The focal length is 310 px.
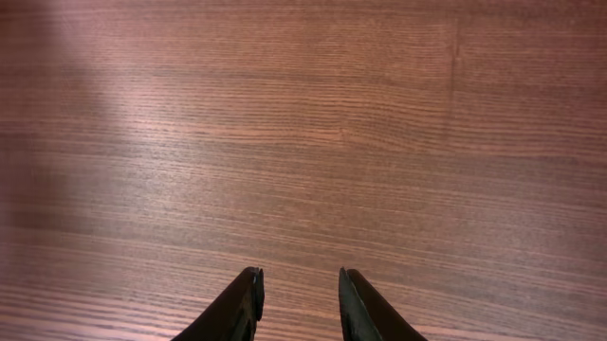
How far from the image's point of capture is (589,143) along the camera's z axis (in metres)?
0.207

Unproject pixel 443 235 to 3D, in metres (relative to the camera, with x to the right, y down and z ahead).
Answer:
(0.098, 0.046, 0.211)

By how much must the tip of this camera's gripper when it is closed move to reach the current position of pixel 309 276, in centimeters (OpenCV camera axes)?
(0.7, 4.1, 12.4)

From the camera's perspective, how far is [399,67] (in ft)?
0.746

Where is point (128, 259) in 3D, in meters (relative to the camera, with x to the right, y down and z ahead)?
(-0.133, 0.069, 0.236)

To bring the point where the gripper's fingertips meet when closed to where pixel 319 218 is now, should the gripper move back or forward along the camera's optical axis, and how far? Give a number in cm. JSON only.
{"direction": "forward", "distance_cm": 12.8}

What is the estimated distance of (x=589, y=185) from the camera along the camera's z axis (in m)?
0.204

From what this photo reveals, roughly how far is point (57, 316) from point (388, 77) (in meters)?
0.314

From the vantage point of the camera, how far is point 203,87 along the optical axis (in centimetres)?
24.4

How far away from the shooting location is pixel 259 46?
24.2 centimetres

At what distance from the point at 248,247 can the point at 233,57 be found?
149mm

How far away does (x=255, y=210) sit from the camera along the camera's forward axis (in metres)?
0.229

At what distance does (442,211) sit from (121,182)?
244 mm

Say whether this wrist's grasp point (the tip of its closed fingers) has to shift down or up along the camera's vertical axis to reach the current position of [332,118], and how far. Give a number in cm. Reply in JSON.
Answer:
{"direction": "up", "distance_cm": 7.2}

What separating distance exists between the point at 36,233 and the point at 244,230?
0.174 metres

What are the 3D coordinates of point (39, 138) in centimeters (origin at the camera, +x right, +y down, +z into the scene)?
(-22.1, -2.6, 25.7)

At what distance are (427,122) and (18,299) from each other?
34.5cm

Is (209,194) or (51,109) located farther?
(51,109)

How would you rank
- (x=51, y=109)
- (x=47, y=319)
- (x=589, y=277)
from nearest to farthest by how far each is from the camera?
(x=589, y=277) < (x=47, y=319) < (x=51, y=109)

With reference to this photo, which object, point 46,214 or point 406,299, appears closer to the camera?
point 406,299

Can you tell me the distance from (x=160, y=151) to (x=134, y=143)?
2.4 cm

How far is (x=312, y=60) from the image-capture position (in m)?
0.236

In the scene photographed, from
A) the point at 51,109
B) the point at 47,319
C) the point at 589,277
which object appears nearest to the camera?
the point at 589,277

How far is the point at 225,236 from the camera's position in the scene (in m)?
0.229

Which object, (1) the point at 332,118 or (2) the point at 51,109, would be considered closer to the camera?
(1) the point at 332,118

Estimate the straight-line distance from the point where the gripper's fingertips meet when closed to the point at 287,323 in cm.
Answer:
14.3

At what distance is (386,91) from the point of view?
0.744 ft
